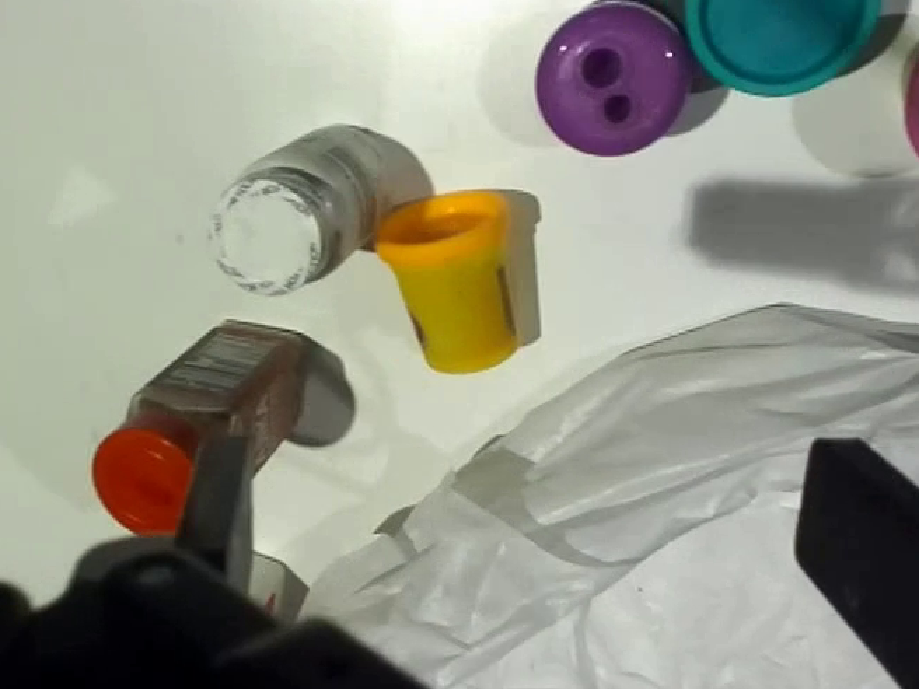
**Question:** Before I do anything, I need to know how wide the upright purple container near column 617, row 79 is. Use inches. A rough figure will do. Return JSON.
**Answer:** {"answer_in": 2}

**Question:** Depth reading at the round counter near column 23, row 324? Use inches. A rough figure will do. Return JSON.
**Answer:** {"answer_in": 19}

**Question:** Figure out whether the red-capped spice bottle near column 220, row 390 or the upright purple container near column 617, row 79 is nearer the camera. Return JSON.
**Answer:** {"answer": "upright purple container"}

**Question:** Quick check: how far is the round counter near column 23, row 324 from the red-capped spice bottle near column 220, row 390? Use inches. A rough figure will do. Return JSON.
**Answer:** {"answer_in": 6}

